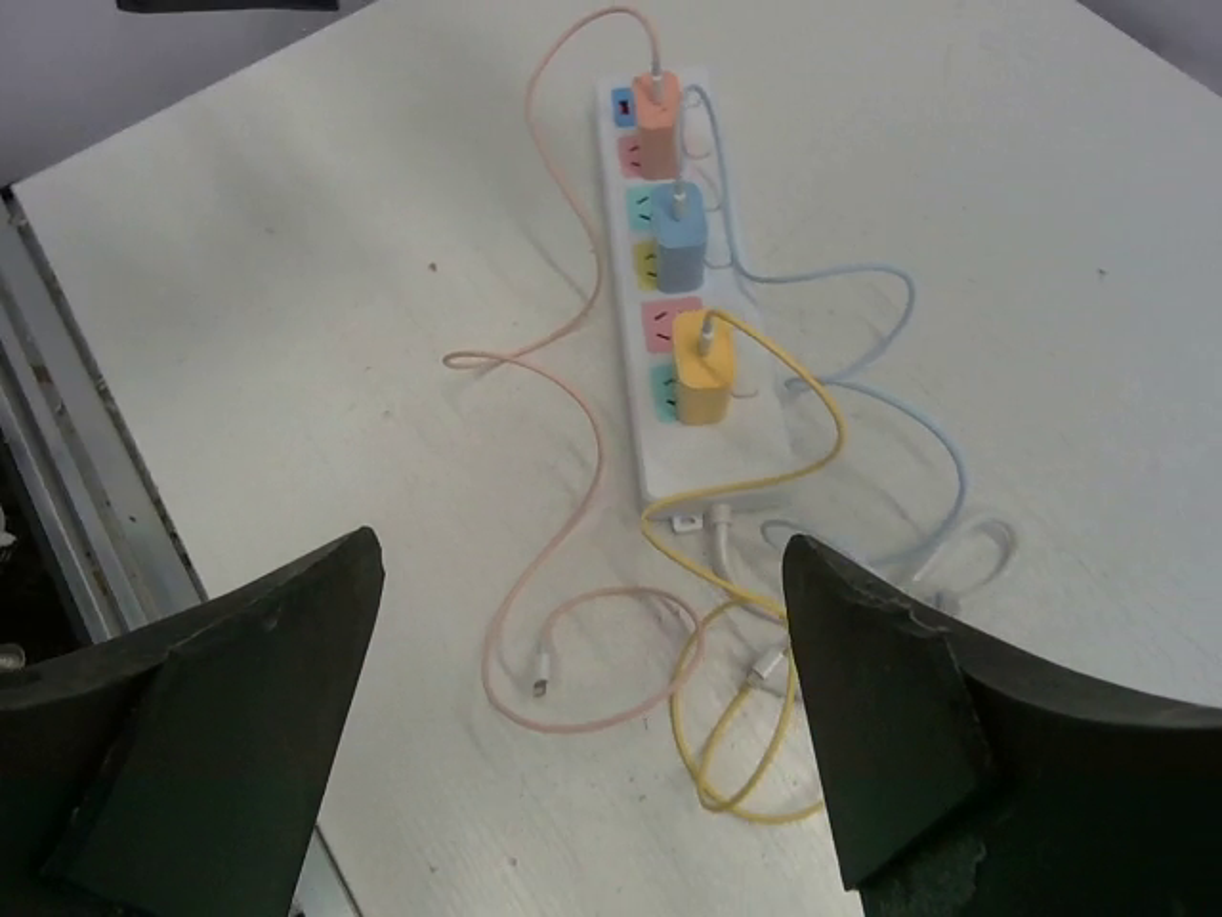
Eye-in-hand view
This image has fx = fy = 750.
### Express the location of the yellow plug relative to the camera as a 3D vector in centimeters, with the axes being x forward, y left, z up.
(36.3, -4.4, 5.9)

### Express the location of the white power strip relative to the camera as a 3D vector in centimeters, with the axes being x forward, y left, z up.
(38.6, -6.9, 1.1)

